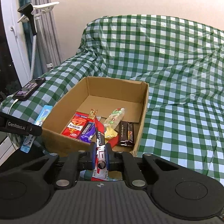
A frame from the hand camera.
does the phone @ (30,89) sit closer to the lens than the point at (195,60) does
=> Yes
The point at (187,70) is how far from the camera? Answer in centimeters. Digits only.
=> 60.7
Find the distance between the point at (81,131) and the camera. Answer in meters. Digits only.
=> 0.427
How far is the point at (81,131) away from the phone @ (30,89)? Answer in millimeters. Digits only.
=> 258
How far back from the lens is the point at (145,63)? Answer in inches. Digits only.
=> 28.3
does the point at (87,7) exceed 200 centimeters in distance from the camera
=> No
